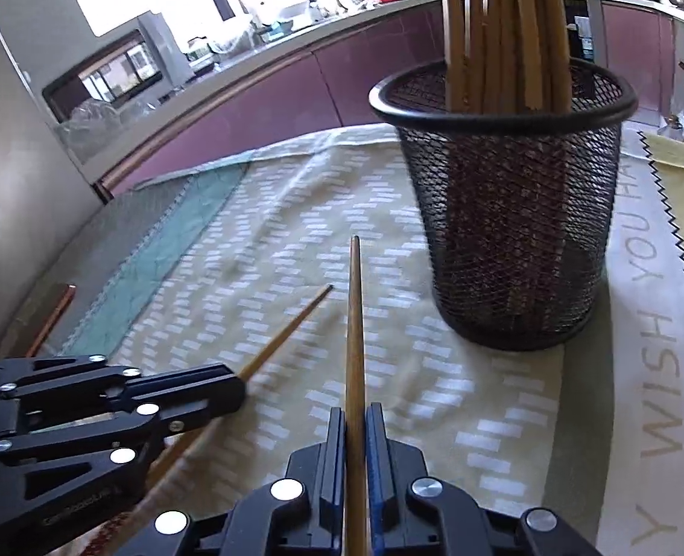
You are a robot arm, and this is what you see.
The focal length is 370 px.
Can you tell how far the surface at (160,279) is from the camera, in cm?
27.5 centimeters
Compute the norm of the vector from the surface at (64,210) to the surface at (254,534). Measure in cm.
58.3 centimeters
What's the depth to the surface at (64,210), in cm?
44.4 centimeters
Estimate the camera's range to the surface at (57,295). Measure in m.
0.337 meters
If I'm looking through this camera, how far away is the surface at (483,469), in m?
0.108 meters
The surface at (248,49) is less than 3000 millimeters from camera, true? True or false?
true
